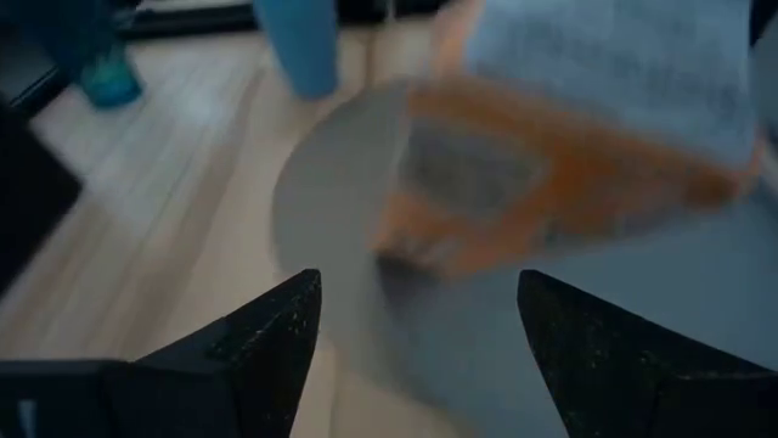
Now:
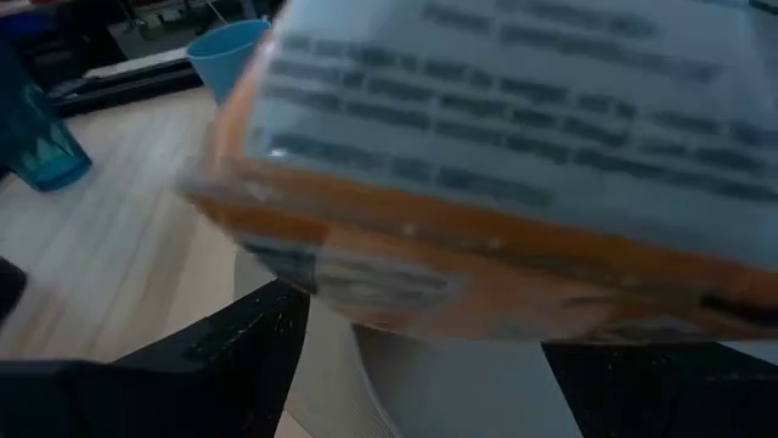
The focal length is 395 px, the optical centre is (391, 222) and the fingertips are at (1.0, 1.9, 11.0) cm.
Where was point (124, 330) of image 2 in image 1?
[167, 244]
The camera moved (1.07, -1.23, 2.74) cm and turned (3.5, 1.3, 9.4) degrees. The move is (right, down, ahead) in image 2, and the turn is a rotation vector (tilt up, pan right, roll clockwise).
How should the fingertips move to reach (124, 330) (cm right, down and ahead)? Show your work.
In image 1: (167, 244)
Lens distortion: small
Corrected for the turn = (167, 244) rotated by (-3.5, -1.3, -9.4) degrees = (162, 307)
Parallax in x = 162 - 124 = 38 px
Pixels from centre = 162 - 391 = -229 px
Depth = (focal length * move right - pixels from centre * move ahead) / parallax = (395 * 1.07 - (-229) * 2.74) / 38 = (422.65 - (-627.46)) / 38 = 1050.11 / 38 = 27.6 cm
Right of the camera: about -18.9 cm
Down from the camera: about 7.6 cm
Offset = (right, down, depth) - fingertips = (-18.9, 7.6, 27.6) - (1.0, 1.9, 11.0) = (-19.9, 5.7, 16.6) cm
Between the fingers? no
